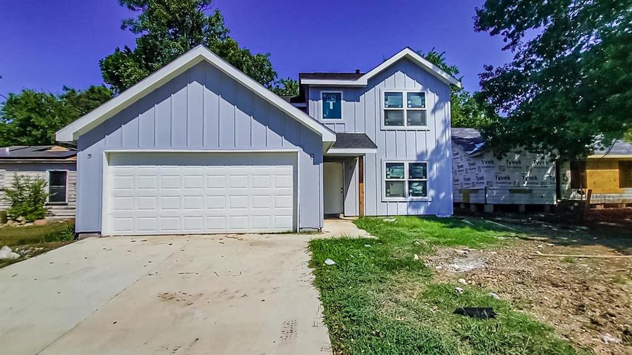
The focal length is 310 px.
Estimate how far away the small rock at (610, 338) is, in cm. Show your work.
Edge pixels: (601, 335), (619, 343)
Actual span ≈ 17.3 cm
Span in pixels = √((619 - 601)² + (343 - 335)²) = 20 px
Distance = focal length · actual span / span in pixels = 310 · 17.3 / 20 = 268.1 cm
